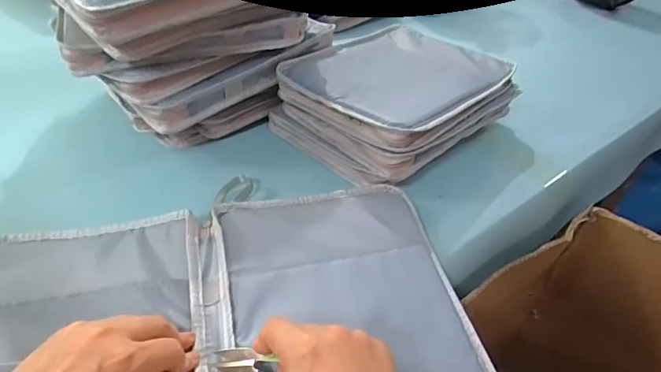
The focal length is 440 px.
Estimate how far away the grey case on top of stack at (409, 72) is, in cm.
59.0
